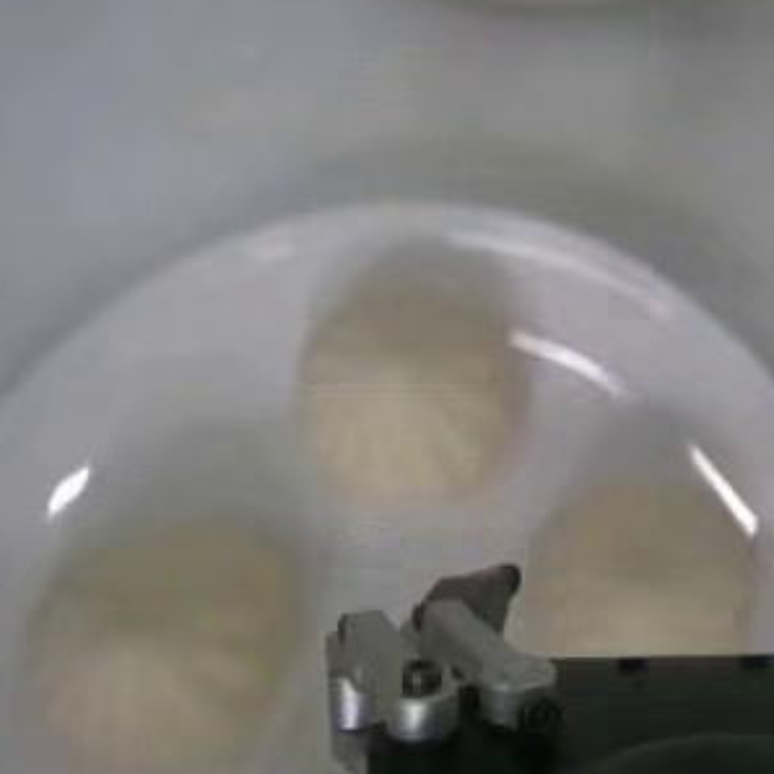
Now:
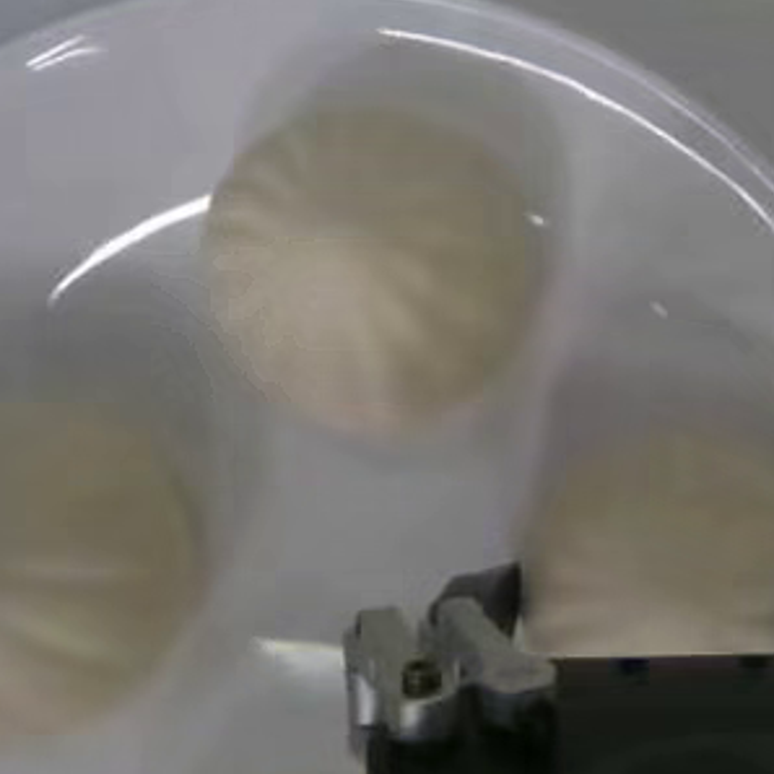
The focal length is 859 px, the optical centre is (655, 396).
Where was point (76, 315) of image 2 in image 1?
[206, 450]
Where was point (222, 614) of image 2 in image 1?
[319, 662]
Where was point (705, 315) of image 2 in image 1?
[655, 405]
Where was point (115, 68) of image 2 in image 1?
[233, 278]
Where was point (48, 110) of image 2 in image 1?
[188, 310]
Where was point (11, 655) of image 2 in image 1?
[191, 679]
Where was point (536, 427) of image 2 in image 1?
[541, 499]
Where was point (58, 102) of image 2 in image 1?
[195, 304]
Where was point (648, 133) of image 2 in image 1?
[600, 284]
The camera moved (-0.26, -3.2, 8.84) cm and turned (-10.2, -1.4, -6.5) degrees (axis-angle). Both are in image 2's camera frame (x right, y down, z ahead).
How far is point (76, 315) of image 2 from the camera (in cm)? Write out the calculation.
In image 1: (206, 450)
Lens distortion: small
Without the rotation = (206, 450) rotated by (10.2, 1.4, 6.5) degrees = (234, 247)
Disparity in x = 234 − 76 = 158 px
Pixels from centre = 234 − 655 = -421 px
Depth = (focal length × move right − pixels from centre × move ahead) ÷ disparity = (859 × (-0.26) − (-421) × 8.84) ÷ 158 = (-223.34 − (-3721.64)) ÷ 158 = 3498.3 ÷ 158 = 22.1 cm
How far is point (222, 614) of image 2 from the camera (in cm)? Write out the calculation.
In image 1: (319, 662)
Lens distortion: small
Without the rotation = (319, 662) rotated by (10.2, 1.4, 6.5) degrees = (336, 464)
Disparity in y = 464 − 614 = -150 px
Pixels from centre = 464 − 396 = 68 px
Depth = (focal length × move down − pixels from centre × move ahead) ÷ disparity = (859 × (-3.2) − 68 × 8.84) ÷ (-150) = (-2748.8 − 601.12) ÷ (-150) = -3349.92 ÷ (-150) = 22.3 cm
